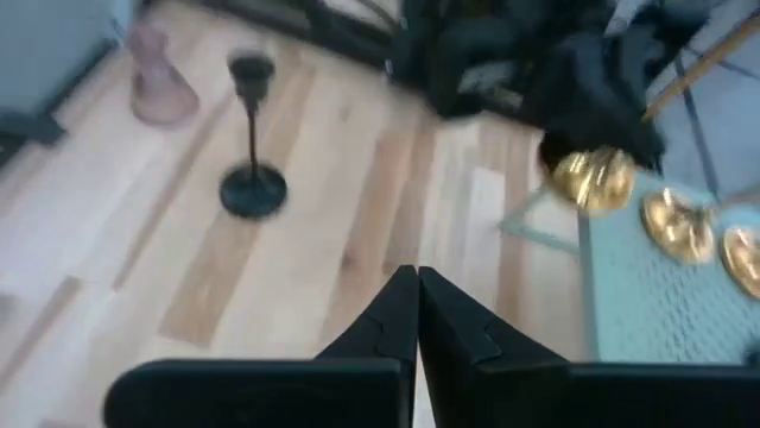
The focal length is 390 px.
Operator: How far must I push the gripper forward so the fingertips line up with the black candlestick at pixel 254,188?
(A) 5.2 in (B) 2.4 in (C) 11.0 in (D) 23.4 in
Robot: C
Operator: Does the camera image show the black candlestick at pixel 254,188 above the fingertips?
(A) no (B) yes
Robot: B
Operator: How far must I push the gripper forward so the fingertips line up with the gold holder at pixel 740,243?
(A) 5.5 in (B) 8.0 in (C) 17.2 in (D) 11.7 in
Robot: B
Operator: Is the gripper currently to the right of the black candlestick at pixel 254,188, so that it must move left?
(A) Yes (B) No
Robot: A
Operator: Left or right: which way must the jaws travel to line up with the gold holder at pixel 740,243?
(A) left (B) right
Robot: B
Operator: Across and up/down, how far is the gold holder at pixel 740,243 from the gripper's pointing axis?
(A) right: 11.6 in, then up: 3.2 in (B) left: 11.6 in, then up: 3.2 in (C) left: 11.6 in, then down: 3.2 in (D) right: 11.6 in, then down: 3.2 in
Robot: D
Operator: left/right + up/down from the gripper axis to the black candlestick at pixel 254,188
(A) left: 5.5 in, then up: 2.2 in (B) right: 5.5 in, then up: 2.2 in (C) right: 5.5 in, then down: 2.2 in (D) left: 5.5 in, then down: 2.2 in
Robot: D
